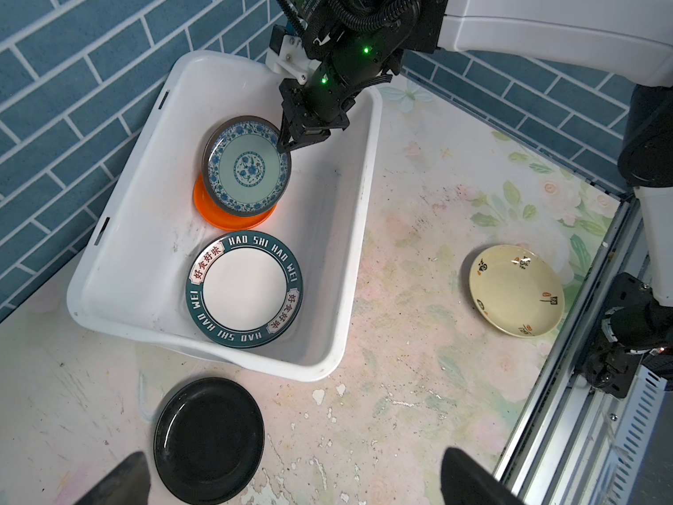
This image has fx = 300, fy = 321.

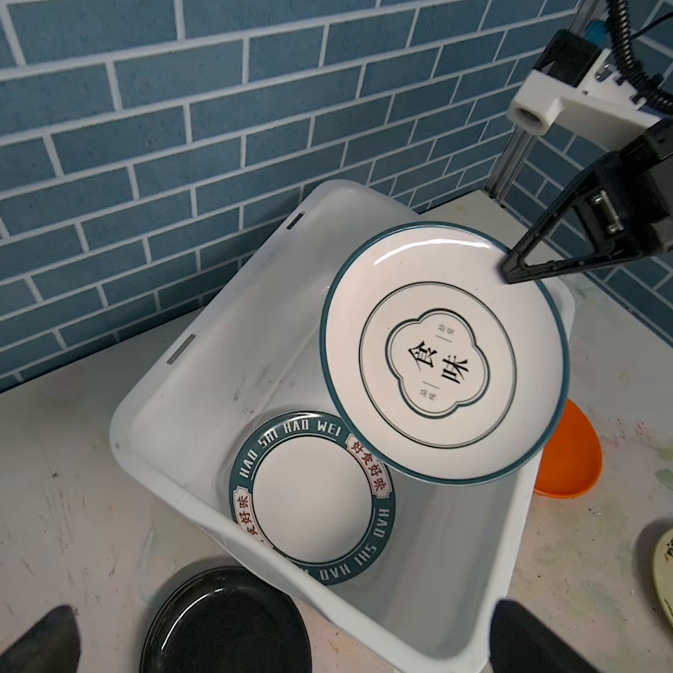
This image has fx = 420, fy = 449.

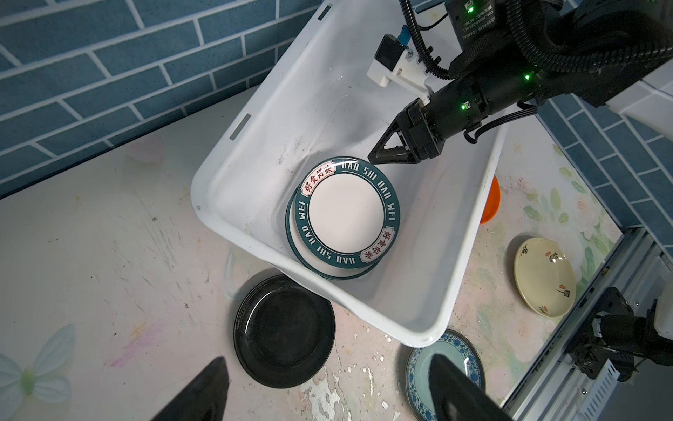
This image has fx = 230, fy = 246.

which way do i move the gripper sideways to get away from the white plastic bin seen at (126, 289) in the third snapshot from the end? right
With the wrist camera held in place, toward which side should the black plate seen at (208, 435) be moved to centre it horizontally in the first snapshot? right
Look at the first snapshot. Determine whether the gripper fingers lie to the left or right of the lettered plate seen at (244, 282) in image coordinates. right
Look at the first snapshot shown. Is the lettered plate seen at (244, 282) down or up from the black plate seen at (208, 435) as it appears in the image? up
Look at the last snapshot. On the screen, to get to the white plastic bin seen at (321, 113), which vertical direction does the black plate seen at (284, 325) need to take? up
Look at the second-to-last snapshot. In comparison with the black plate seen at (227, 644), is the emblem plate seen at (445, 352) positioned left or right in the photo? right
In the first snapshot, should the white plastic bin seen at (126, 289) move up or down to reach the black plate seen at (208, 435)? down
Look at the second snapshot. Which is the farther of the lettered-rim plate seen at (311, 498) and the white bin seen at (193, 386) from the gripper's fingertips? the lettered-rim plate
